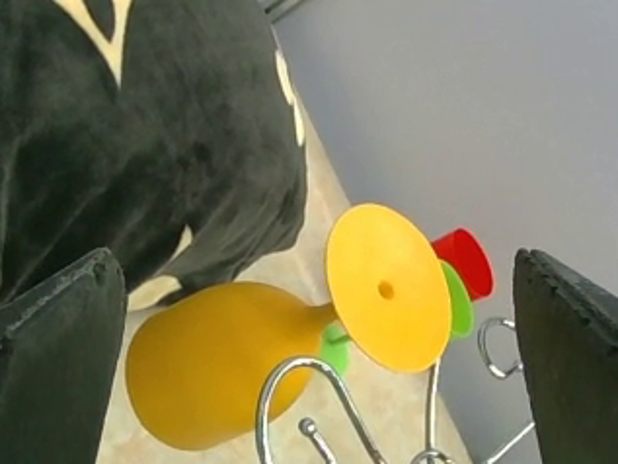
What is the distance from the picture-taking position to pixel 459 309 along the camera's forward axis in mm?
802

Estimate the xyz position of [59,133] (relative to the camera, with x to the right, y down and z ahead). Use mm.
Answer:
(-136, -54, 413)

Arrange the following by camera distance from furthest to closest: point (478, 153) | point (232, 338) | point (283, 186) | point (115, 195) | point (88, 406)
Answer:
point (478, 153) → point (283, 186) → point (115, 195) → point (232, 338) → point (88, 406)

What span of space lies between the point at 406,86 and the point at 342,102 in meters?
0.101

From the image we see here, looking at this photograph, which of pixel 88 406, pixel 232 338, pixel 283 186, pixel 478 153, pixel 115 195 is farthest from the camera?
pixel 478 153

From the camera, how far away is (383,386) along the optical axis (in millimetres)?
932

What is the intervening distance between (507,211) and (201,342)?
691 mm

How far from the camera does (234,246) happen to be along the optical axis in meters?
0.644

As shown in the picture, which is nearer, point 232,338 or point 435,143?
point 232,338

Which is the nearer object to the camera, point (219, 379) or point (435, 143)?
point (219, 379)

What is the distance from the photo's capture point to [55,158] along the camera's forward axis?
16.26 inches

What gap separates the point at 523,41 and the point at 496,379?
450mm

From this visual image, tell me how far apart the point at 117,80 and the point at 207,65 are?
0.088 meters

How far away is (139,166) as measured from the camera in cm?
46.8

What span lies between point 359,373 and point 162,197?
0.471m

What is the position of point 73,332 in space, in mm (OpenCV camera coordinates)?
(-36, 15, 119)

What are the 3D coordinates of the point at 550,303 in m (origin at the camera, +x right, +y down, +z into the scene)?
(0.039, 0.011, 0.124)

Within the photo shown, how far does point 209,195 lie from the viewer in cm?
54.0

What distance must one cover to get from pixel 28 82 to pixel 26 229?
78 millimetres

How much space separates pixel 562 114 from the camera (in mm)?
937

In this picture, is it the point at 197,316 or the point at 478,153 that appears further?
the point at 478,153

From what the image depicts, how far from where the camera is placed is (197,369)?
0.382 m

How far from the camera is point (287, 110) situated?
63.6cm
